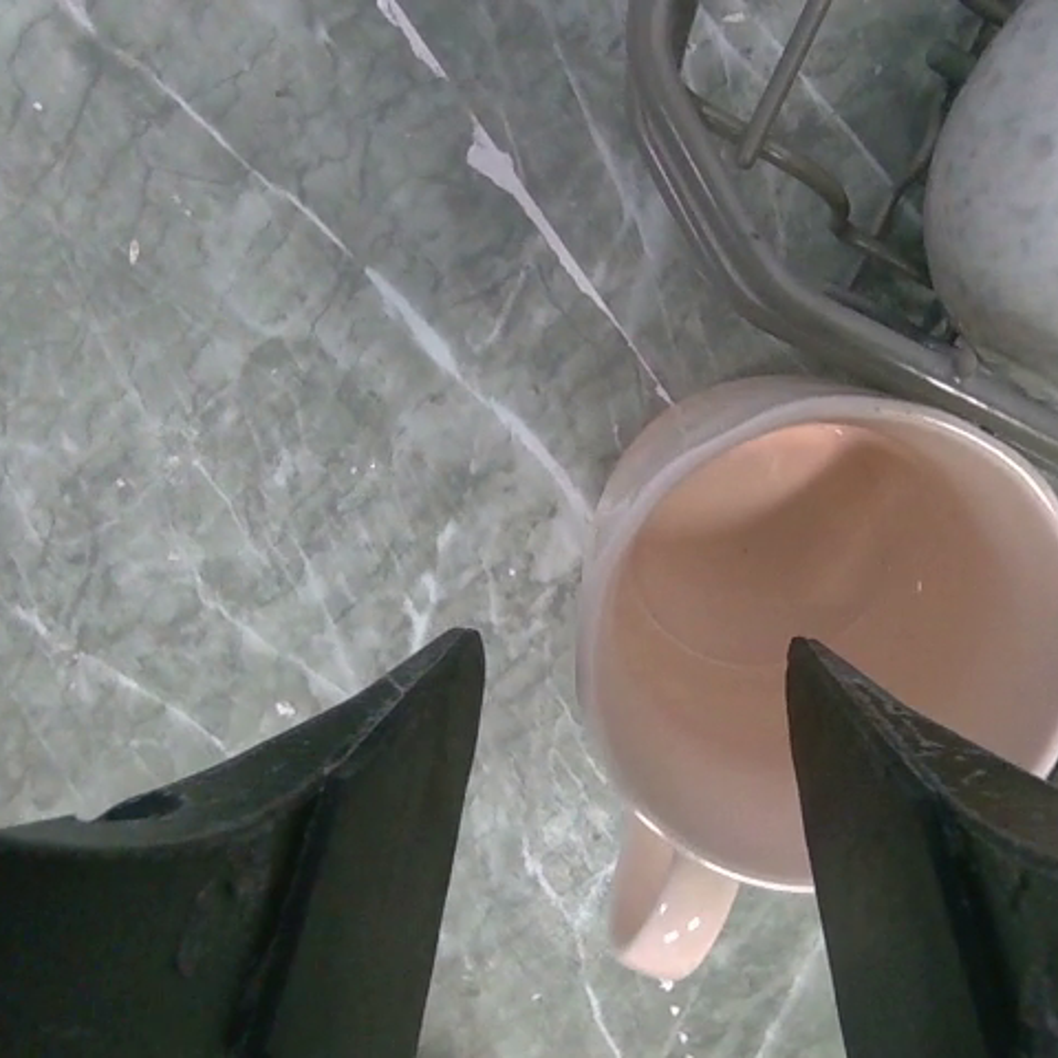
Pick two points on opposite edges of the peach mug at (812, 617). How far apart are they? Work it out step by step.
Real span ≈ 8.4 cm
Endpoints: (589, 742), (1047, 487)
Span in the image = √((1047 − 589)² + (742 − 487)²) = 524 px
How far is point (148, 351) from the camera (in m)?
0.212
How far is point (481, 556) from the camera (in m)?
0.227
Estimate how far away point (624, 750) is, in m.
0.149
